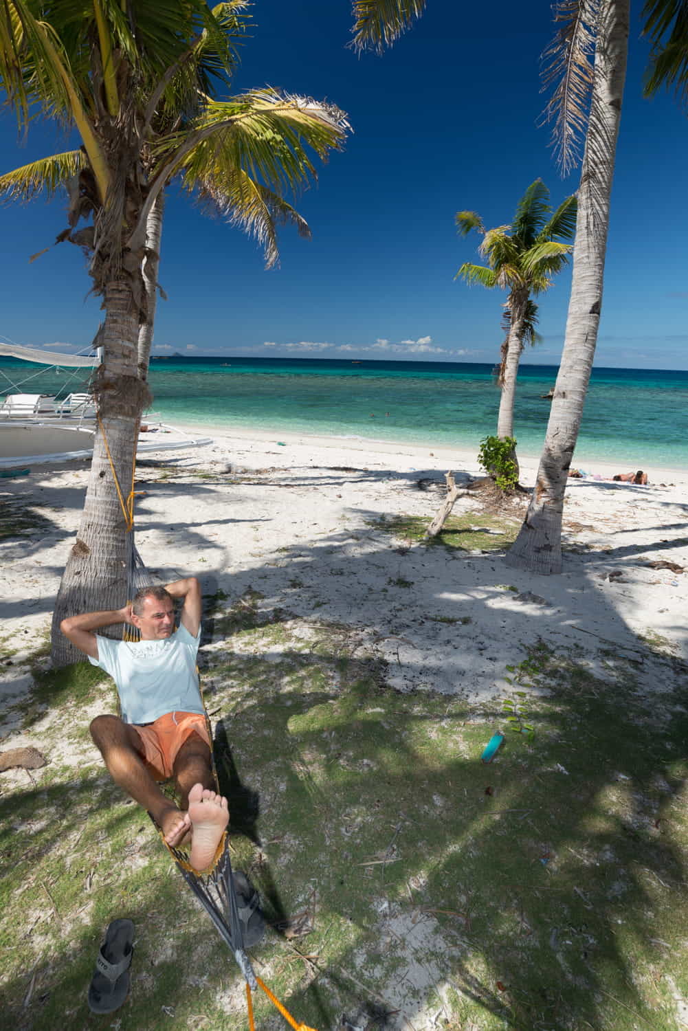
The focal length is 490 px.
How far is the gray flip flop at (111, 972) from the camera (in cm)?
176.9
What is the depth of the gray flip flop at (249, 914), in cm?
199.5
